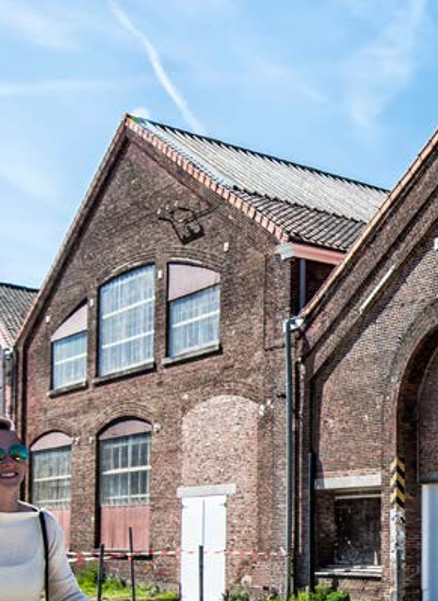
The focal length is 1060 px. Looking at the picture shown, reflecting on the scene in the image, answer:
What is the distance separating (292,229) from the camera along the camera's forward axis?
2225cm

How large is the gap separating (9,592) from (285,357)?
56.6 ft

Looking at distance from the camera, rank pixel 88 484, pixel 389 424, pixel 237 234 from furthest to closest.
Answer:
pixel 88 484, pixel 237 234, pixel 389 424

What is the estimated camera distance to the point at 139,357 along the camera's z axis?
1037 inches

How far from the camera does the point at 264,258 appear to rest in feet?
72.9

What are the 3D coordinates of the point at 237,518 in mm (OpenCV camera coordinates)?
(375, 4536, 21715)

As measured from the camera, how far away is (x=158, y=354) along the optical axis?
25258 millimetres

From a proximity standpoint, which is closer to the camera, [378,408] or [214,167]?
[378,408]

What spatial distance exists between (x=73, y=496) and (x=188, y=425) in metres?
5.96

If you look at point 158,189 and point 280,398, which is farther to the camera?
point 158,189

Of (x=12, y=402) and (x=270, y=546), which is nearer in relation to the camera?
(x=270, y=546)

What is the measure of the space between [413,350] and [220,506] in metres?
6.19

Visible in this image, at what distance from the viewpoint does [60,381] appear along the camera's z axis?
30.3m

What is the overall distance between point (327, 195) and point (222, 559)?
10471 millimetres

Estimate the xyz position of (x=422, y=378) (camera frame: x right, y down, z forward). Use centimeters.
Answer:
(358, 138, 1860)

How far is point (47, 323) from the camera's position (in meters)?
31.2

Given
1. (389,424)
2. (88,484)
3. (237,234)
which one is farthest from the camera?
(88,484)

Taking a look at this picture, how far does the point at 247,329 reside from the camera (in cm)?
2231

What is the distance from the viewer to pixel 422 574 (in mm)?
18029

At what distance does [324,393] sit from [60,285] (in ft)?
40.9

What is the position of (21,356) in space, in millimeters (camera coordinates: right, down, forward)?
(-5998, 1714, 32393)

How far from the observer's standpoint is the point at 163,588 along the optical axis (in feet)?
78.1

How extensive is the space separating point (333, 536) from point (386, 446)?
241 centimetres
